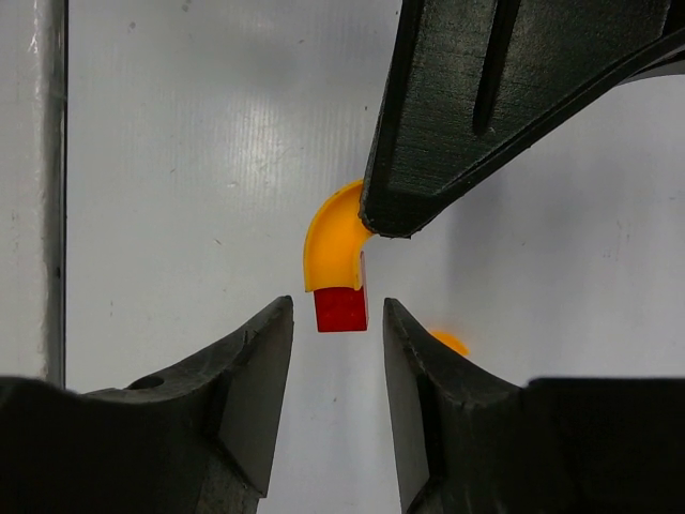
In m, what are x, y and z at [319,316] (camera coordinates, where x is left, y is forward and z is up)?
(0.010, 0.132, -0.019)

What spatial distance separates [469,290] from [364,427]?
12.0 cm

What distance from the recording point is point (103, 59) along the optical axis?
0.952 ft

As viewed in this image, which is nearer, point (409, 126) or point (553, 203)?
point (409, 126)

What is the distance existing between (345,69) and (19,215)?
0.249m

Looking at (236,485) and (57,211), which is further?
(57,211)

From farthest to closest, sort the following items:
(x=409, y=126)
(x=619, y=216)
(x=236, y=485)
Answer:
(x=619, y=216) → (x=409, y=126) → (x=236, y=485)

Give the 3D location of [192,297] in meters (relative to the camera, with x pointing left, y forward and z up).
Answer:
(0.111, 0.294, -0.030)

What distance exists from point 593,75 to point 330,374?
243 millimetres

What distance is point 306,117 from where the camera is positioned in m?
0.287

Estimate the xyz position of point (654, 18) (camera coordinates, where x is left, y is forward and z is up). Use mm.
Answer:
(-67, 92, 52)

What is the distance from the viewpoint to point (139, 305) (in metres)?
0.296

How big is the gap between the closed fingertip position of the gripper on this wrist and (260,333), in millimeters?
47

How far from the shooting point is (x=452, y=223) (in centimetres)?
28.6

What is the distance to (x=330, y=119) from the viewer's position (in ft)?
0.939

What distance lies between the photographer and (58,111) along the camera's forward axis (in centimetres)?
29.2

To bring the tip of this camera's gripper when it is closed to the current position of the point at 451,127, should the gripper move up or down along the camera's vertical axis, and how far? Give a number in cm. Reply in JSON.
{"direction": "up", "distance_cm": 4.9}

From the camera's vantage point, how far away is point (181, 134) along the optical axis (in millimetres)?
290

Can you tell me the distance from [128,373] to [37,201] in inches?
5.36

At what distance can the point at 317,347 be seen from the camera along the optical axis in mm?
292

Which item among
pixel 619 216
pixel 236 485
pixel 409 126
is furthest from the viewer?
pixel 619 216

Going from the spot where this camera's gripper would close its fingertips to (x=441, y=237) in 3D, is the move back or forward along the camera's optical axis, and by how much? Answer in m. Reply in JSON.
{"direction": "forward", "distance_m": 0.137}

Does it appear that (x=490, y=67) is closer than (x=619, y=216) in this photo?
Yes

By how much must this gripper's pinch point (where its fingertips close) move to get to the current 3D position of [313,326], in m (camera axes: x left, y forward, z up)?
(0.021, 0.143, -0.031)

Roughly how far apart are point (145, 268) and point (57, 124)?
118 millimetres

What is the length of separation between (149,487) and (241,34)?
0.298m

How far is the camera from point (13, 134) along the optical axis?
0.950 ft
